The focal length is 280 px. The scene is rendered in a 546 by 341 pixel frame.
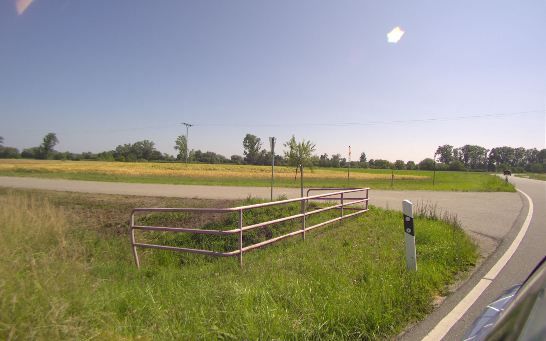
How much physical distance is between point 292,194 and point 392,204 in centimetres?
534

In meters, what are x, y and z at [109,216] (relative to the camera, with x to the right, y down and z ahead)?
(-7.31, 2.17, 12.87)

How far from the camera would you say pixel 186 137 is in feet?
222

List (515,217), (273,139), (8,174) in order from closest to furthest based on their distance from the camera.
(515,217), (273,139), (8,174)

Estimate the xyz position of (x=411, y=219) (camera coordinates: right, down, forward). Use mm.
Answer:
(4232, 1483, 8385)

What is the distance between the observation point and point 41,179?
75.8ft

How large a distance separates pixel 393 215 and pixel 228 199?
7344mm

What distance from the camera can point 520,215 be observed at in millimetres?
9207

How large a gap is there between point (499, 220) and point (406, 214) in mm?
2624

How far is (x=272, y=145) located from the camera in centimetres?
1176

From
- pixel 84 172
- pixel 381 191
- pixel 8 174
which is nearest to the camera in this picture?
pixel 381 191

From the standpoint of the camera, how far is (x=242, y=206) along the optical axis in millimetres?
11420

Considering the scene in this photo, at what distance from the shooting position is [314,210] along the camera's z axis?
420 inches

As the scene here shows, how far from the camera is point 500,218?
339 inches

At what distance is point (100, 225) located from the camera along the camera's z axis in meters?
12.3

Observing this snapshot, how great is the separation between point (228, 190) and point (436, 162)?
93.2 ft

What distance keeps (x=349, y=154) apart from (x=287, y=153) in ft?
26.2

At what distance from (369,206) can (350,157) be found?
34.5 ft

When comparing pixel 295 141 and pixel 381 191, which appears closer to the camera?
pixel 381 191

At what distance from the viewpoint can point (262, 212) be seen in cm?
1155

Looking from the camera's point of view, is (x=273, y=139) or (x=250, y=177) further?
(x=250, y=177)

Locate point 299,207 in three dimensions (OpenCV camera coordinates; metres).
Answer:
(1.23, 1.57, 11.42)
